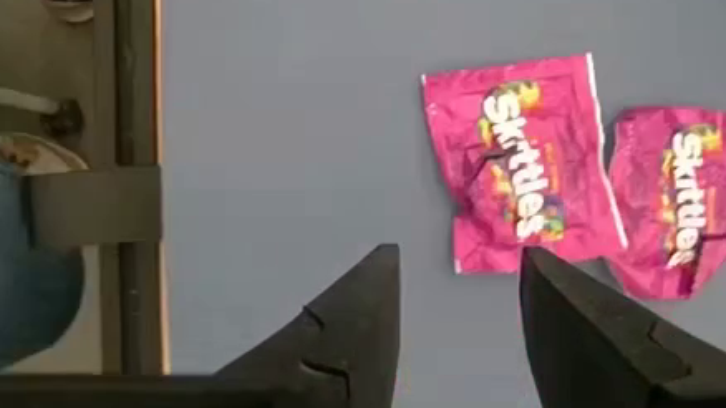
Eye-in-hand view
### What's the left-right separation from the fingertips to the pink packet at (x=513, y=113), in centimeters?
2.6 centimeters to the right

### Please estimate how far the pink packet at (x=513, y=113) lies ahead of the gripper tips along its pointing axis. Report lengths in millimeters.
104 millimeters

